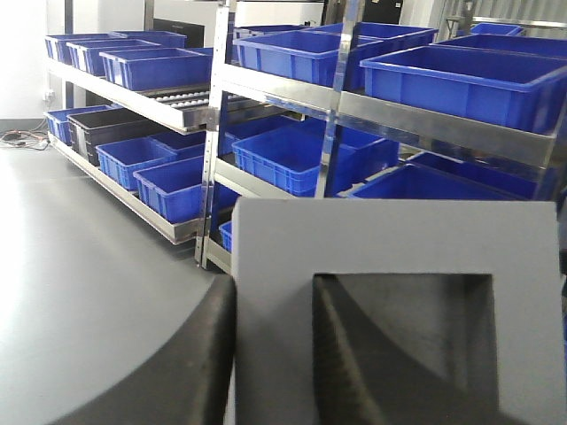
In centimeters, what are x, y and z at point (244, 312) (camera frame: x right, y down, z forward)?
(-0.7, 3.2, 11.6)

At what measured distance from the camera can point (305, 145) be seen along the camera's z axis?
202.0 cm

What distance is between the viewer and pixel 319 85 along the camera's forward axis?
4.836 ft

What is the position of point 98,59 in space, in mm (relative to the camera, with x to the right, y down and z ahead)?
(-1007, -774, 2541)

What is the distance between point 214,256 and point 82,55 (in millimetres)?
1474

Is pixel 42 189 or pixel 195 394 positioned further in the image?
pixel 42 189

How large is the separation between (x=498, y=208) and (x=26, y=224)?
8.721 ft

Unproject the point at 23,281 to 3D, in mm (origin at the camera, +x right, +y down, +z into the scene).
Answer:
(-1081, 380, 1908)

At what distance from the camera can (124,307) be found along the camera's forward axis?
1.810 metres

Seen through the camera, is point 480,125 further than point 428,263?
Yes

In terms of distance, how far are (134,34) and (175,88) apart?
1.224 metres

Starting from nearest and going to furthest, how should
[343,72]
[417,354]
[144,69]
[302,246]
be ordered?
[302,246]
[417,354]
[343,72]
[144,69]

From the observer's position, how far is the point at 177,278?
6.749 ft

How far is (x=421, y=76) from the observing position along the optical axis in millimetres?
1163

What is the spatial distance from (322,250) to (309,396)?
38 mm

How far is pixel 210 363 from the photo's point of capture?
0.083m

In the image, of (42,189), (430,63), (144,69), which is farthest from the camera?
(42,189)

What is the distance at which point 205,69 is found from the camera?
2.452 metres

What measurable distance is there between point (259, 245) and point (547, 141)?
41.55 inches

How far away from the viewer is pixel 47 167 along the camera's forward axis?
10.557ft

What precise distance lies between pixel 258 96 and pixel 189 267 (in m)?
0.948

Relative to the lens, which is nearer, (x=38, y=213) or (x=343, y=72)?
(x=343, y=72)

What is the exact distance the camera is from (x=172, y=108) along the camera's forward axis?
1924 millimetres
